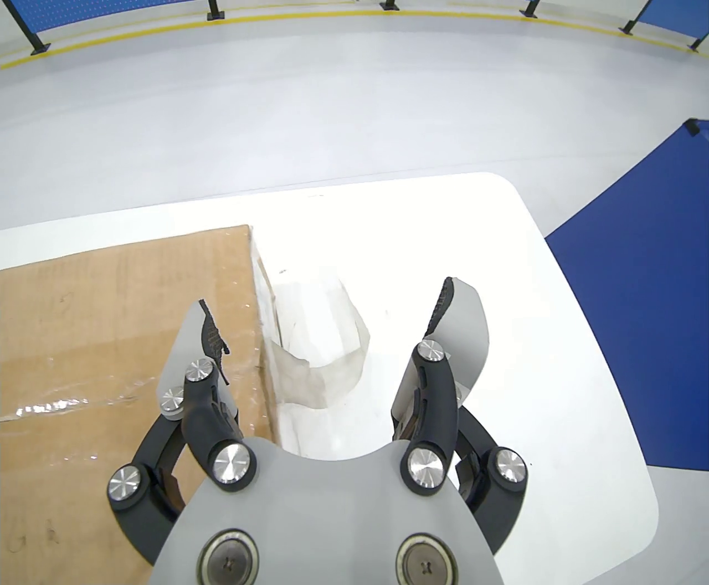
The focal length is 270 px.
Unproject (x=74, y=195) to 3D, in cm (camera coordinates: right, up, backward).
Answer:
(-124.6, 45.3, -125.9)

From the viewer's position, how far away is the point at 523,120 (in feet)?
5.058

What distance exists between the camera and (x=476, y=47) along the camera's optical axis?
5.965 feet

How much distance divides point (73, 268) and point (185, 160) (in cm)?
138.0

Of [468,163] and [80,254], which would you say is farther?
[468,163]

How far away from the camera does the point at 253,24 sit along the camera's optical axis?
5.914 ft

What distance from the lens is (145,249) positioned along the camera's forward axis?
222mm

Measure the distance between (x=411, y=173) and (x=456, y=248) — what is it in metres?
1.073

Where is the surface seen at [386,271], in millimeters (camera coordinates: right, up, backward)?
(80, 23, -401)

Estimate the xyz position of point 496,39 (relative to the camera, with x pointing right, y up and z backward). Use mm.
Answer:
(1324, 1976, -1885)

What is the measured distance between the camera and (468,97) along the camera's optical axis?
158.7 cm

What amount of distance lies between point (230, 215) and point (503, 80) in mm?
2284

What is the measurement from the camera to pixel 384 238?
0.423 metres

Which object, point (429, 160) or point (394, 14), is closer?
point (429, 160)

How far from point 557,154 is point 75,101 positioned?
290.8 centimetres

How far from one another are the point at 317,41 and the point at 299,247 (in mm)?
2121

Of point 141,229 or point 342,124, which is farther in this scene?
point 342,124

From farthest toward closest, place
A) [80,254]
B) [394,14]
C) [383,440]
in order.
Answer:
[394,14], [383,440], [80,254]

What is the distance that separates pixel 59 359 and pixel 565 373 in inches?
21.52

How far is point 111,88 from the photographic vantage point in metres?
1.536

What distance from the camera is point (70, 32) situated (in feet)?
5.757

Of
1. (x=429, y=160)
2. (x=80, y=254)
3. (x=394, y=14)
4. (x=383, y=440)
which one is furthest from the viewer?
(x=394, y=14)

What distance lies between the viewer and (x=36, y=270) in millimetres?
214
